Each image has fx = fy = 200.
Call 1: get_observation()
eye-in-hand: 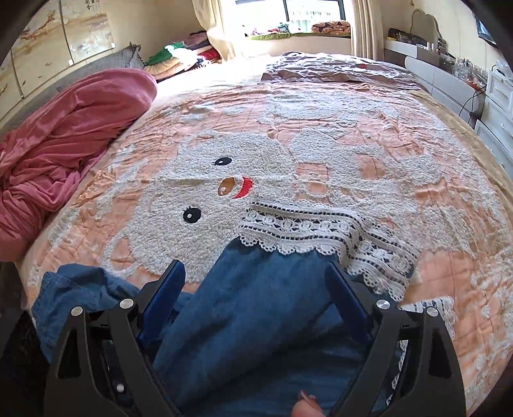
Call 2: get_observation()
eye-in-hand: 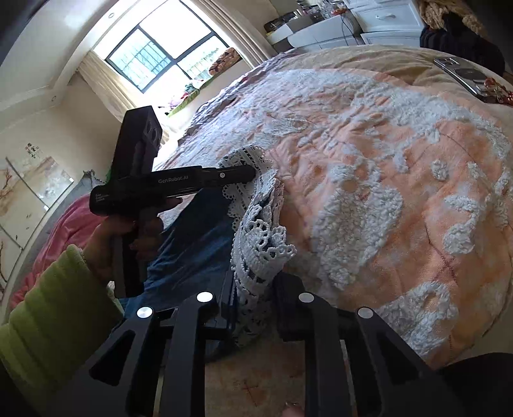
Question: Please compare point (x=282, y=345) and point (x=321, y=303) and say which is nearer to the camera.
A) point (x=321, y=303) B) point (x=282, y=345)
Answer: A)

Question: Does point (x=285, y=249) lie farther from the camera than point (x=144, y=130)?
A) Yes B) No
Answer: B)

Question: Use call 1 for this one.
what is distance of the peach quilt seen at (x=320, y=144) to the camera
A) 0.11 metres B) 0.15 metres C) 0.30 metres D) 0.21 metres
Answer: C)

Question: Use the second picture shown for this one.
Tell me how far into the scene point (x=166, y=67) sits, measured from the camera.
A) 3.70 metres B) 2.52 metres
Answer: B)

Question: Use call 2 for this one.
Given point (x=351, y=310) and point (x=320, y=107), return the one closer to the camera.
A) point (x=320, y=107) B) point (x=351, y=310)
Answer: B)

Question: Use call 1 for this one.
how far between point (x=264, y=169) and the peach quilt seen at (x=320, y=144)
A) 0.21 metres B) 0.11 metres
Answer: B)

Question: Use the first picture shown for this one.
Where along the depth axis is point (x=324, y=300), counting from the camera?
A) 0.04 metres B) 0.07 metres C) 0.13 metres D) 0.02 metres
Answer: C)

